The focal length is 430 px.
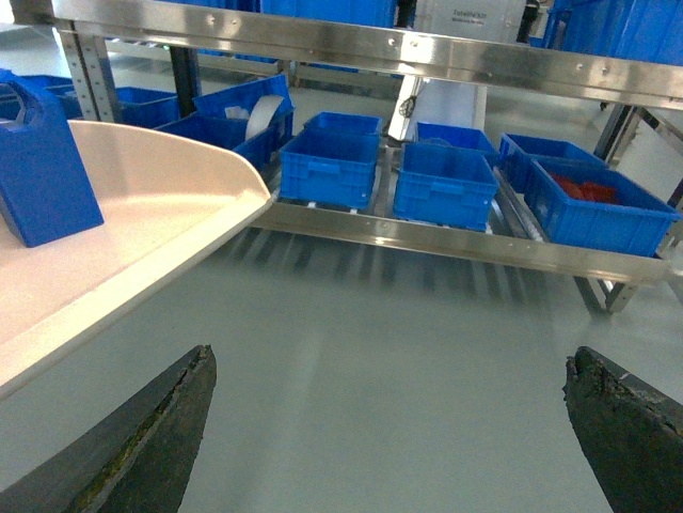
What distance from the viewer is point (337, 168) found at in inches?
55.51

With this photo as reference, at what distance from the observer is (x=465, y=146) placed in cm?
210.9

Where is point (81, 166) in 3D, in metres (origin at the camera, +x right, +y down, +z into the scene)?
(-0.164, -0.063, 0.263)

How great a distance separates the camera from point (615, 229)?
1342 millimetres

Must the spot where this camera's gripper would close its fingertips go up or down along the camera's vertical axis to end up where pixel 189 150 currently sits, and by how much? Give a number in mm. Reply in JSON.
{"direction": "up", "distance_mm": 104}

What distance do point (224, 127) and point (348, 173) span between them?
2.197 feet

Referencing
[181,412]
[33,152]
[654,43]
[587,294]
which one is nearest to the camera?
[181,412]

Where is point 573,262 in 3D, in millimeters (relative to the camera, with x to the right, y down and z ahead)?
(740, -16, 1391)

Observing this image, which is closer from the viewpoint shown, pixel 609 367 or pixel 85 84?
pixel 609 367

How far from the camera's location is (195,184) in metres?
0.301

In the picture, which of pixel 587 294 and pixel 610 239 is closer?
pixel 610 239

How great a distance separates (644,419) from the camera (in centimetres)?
7.4

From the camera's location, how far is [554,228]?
140.4cm

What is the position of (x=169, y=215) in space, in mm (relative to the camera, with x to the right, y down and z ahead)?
(-121, -35, 291)

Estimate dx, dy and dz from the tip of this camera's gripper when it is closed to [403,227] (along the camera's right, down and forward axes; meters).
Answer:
(0.175, -0.153, 1.296)

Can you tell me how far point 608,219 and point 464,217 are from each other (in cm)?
43.7

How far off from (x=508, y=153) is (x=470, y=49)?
38.23 inches

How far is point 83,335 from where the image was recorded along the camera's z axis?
18.5 cm

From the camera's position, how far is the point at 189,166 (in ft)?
0.980

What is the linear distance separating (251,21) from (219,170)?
965 mm

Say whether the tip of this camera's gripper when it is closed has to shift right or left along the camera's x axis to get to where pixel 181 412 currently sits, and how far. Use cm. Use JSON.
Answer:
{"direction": "left", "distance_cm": 4.0}

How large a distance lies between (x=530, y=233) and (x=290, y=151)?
88.5cm

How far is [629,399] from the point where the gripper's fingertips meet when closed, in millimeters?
49

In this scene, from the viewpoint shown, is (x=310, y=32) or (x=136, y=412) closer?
(x=136, y=412)

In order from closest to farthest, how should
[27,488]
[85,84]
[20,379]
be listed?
[27,488] < [20,379] < [85,84]

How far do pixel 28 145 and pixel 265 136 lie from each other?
4.877 ft

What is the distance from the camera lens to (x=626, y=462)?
0.256 ft
